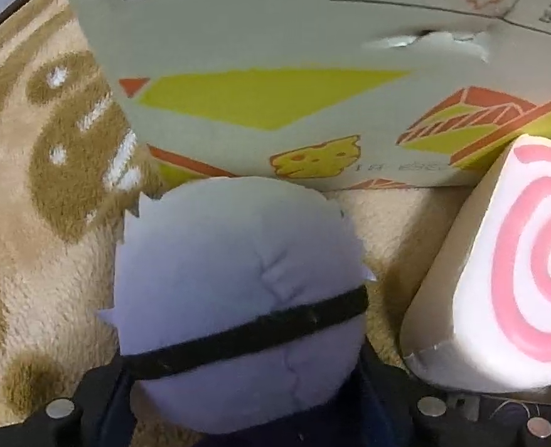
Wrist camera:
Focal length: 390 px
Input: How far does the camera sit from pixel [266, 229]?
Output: About 3.4 in.
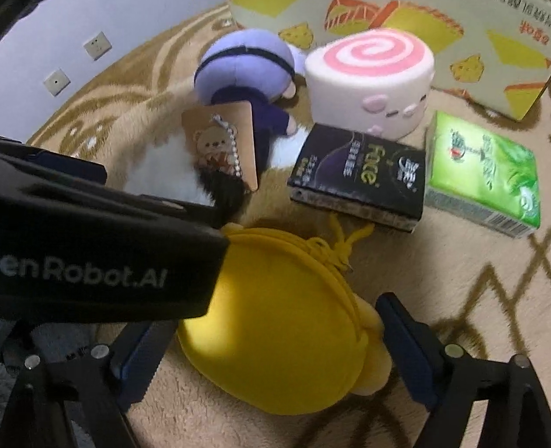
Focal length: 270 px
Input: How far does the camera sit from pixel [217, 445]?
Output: About 4.2 in.
